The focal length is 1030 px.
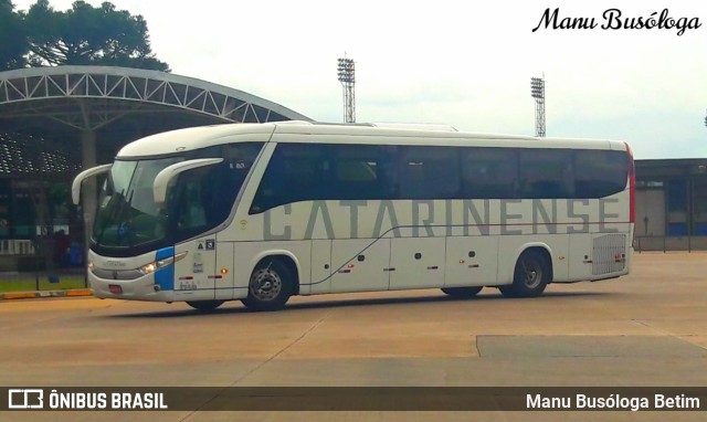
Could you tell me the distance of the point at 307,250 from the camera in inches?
807

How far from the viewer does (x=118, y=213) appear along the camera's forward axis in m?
19.3

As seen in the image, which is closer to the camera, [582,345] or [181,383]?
[181,383]

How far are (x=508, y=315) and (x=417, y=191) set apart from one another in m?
3.80

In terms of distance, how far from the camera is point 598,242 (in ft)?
78.1

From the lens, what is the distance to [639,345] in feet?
47.4

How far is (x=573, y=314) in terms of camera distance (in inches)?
763

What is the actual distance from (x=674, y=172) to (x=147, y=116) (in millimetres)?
40139

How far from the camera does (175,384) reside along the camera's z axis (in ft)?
36.7

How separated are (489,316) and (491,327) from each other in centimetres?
205

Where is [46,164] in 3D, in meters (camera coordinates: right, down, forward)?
(-20.62, -3.16, 69.44)

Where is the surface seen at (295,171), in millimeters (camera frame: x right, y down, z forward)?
(-1140, -771, 20281)

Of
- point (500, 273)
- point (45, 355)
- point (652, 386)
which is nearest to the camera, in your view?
point (652, 386)

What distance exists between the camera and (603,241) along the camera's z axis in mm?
23859

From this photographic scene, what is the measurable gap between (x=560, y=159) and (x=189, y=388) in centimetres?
1432

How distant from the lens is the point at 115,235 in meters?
19.2

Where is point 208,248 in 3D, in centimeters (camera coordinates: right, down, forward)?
(-273, 69, 1938)

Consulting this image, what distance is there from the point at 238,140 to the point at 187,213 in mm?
1733

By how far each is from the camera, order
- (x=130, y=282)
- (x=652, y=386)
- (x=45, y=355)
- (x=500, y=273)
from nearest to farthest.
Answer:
(x=652, y=386), (x=45, y=355), (x=130, y=282), (x=500, y=273)

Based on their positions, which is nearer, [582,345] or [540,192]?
[582,345]

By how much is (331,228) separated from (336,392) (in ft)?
33.8

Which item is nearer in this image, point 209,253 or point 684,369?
point 684,369

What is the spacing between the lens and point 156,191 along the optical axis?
1830 cm
